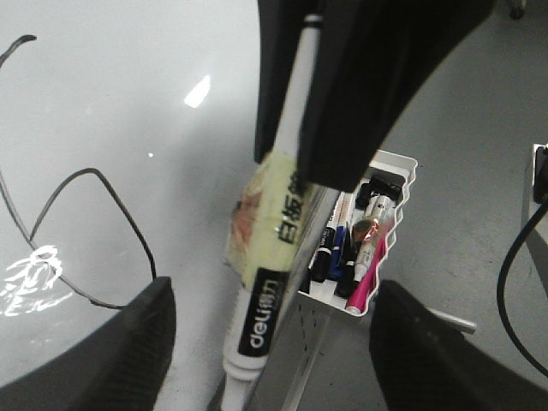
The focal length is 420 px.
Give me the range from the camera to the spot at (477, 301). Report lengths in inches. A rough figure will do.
The camera is 46in from the spot at (477, 301).
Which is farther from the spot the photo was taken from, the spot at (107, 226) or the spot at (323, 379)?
The spot at (323, 379), by depth.
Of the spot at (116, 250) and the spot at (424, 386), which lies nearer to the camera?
It looks like the spot at (424, 386) is nearer.
